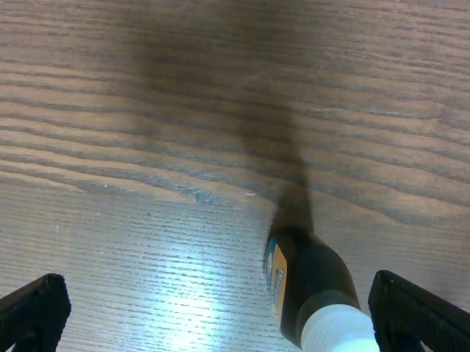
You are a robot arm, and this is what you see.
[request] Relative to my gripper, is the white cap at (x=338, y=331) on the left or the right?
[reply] The white cap at (x=338, y=331)? right.
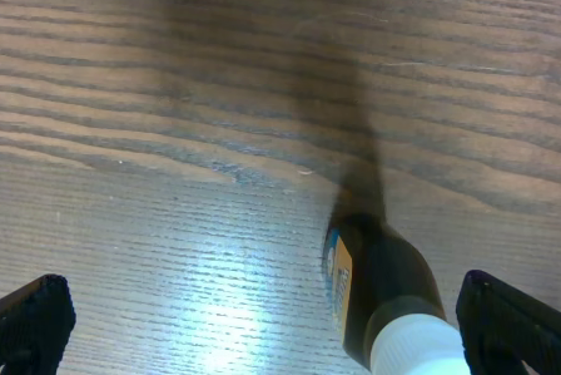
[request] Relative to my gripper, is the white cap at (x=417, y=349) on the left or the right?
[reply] The white cap at (x=417, y=349)? right.
